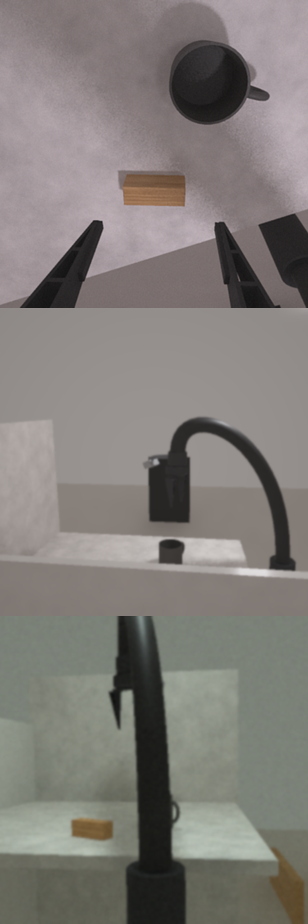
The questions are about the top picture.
Give the depth of the surface at (195, 217) relative to the camera. Round it. Say it as you would aloud.
Answer: Forty-six centimetres.
distance the block seen at (154, 190) and the mug seen at (211, 82)
Round it. Say it as you would aloud.
Answer: Eighteen centimetres.
Can you tell how far the block seen at (154, 190) is from the camera? Round it. Say it as you would aloud.
Answer: Forty centimetres.
Work out how far the surface at (171, 32) is from the surface at (274, 82). Round it. Say it as you would aloud.
Answer: Sixteen centimetres.
